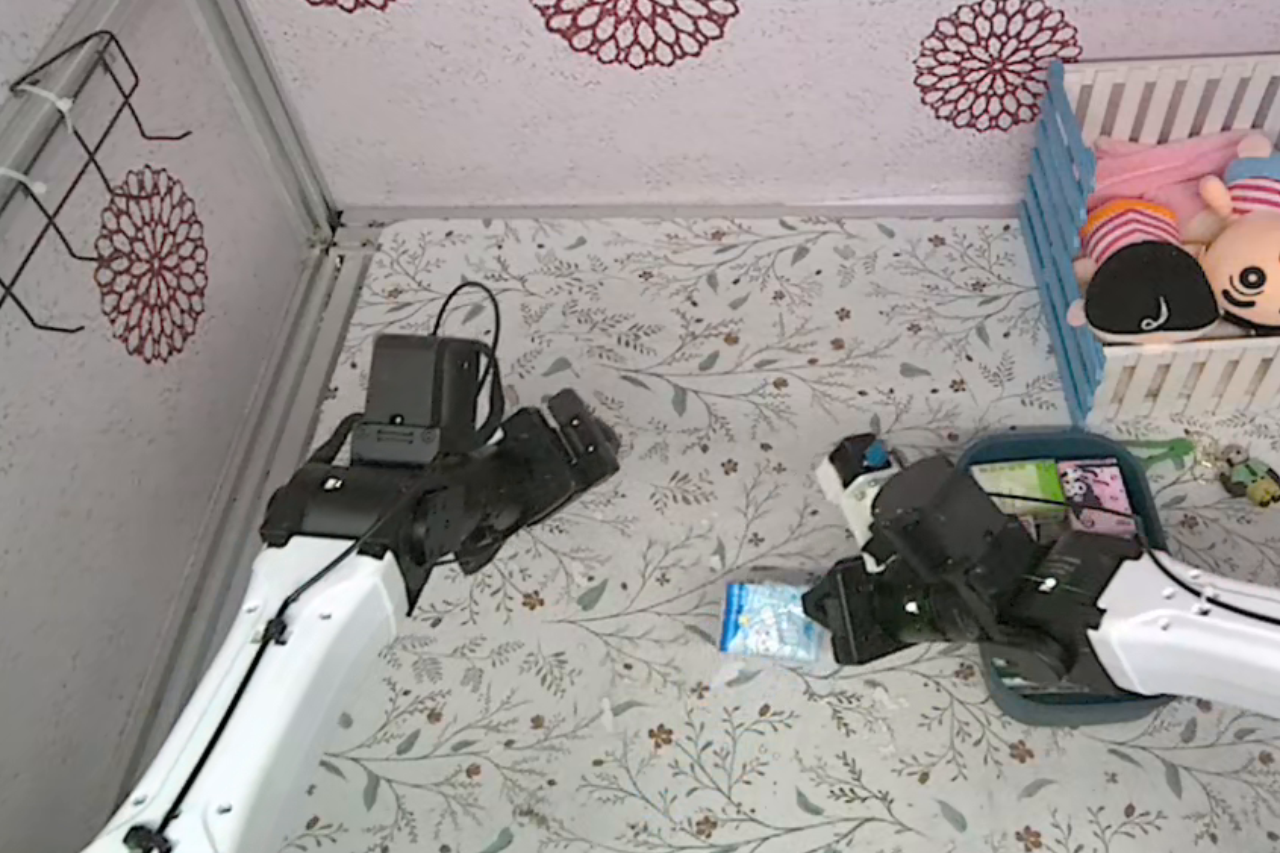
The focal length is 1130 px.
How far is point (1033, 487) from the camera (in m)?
0.951
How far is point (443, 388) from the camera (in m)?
0.639
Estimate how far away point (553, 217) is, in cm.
123.9
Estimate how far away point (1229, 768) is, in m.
0.865
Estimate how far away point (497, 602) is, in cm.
95.2
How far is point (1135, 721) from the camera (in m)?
0.884
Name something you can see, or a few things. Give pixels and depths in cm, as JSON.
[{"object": "blue white toy crib", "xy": [1089, 99], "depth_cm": 109.8}, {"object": "pink plush doll", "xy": [1141, 282], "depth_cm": 103.0}]
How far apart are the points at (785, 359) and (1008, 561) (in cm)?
48.5
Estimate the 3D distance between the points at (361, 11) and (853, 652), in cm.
77.5
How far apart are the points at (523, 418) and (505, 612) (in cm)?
28.3
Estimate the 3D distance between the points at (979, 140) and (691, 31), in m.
0.337
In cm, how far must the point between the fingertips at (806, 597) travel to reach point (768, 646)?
4.5
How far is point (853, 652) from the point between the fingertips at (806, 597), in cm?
11.4
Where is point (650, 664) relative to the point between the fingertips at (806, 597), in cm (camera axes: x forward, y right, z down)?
7.4, -12.7, 7.3
